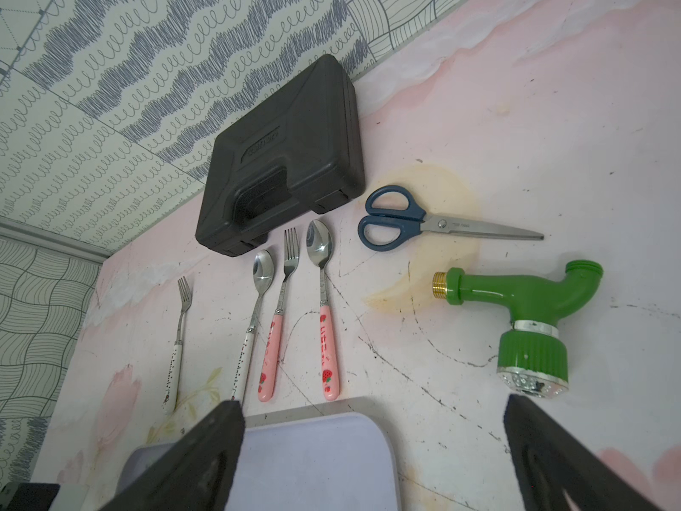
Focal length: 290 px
Once the image is turned upside down by a half-turn rotation, is the scissors seen at (412, 219) on the left or right of the green hose nozzle seen at (540, 300)?
right
Numbering the items starting from the image's right edge, which gets number 1, the scissors seen at (412, 219) or the green hose nozzle seen at (540, 300)?
the green hose nozzle
